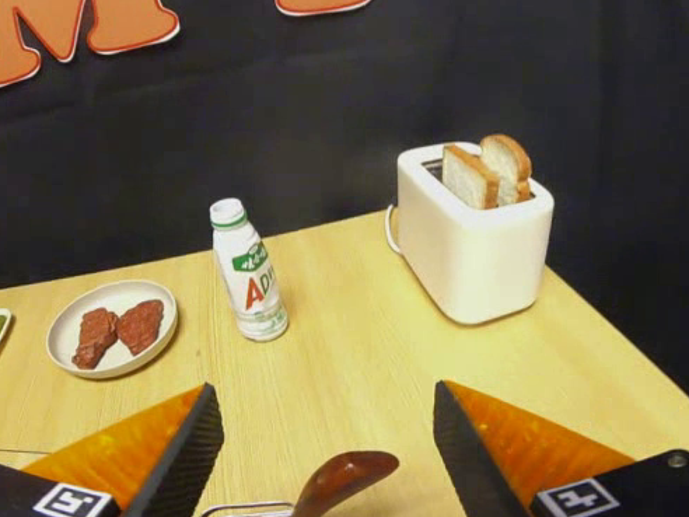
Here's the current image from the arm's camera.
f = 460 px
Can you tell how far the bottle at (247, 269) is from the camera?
roughly 47.8 cm
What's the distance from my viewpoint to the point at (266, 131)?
roughly 72.5 cm
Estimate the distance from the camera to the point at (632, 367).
roughly 39.2 cm
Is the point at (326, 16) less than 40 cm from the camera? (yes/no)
no
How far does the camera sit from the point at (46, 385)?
roughly 49.5 cm
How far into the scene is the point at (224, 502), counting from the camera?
roughly 35.1 cm
